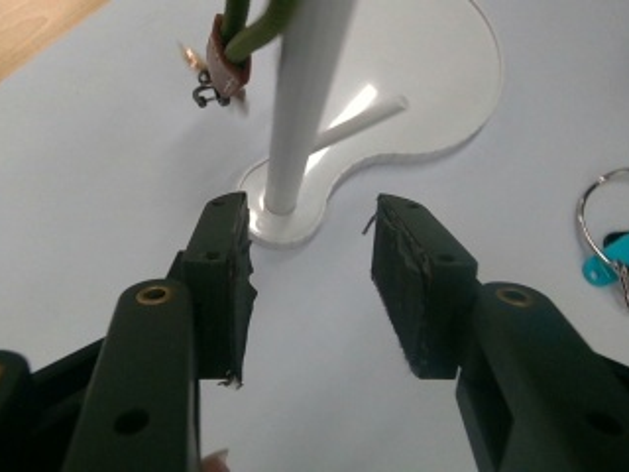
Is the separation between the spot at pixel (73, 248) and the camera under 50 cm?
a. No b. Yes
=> b. Yes
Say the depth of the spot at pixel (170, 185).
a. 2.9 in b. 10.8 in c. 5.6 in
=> b. 10.8 in
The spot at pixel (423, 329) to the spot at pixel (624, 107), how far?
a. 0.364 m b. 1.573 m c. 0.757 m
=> a. 0.364 m
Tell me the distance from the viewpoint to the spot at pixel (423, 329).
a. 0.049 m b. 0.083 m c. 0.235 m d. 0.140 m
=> b. 0.083 m
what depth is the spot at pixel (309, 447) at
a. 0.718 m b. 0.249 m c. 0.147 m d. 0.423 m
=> b. 0.249 m
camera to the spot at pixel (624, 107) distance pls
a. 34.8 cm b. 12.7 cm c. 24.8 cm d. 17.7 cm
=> a. 34.8 cm
